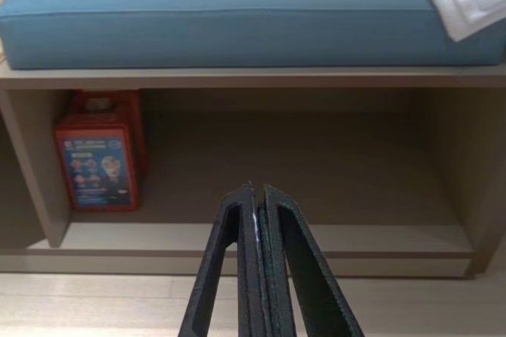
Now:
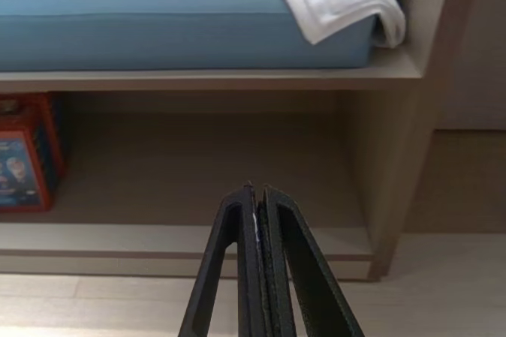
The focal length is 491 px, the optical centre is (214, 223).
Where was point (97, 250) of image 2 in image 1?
[195, 249]
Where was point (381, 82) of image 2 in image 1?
out of view
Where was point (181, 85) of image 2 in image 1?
[315, 83]
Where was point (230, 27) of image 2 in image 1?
[371, 24]
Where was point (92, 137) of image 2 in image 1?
[166, 136]
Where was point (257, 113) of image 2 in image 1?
[329, 112]
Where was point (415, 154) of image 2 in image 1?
out of view
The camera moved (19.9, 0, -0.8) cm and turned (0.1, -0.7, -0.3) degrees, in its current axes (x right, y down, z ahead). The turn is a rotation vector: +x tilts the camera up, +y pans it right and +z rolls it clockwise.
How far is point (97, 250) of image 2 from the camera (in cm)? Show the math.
Same point in image 1: (195, 249)
Lens distortion: small
Corrected for the turn = (195, 249) rotated by (-0.1, 0.7, 0.3) degrees = (201, 250)
Parallax in x = 201 − 97 = 104 px
Pixels from centre = 201 − 214 = -13 px
Depth = (focal length × move right − pixels from centre × move ahead) ÷ parallax = (491 × 19.9 − (-13) × (-0.8)) ÷ 104 = (9770.9 − 10.4) ÷ 104 = 9760.5 ÷ 104 = 93.9 cm
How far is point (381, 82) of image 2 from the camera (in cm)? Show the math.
Same point in image 1: out of view, so can't triangulate
Estimated depth ≈ 68.2 cm
